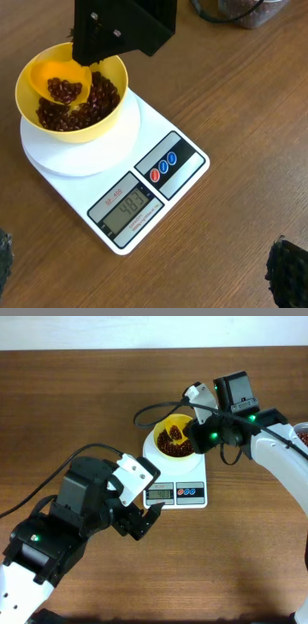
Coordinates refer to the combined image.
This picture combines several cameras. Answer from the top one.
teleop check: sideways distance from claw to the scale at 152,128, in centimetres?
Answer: right: 1.0 cm
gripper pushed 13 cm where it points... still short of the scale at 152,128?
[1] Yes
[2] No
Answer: [1] Yes
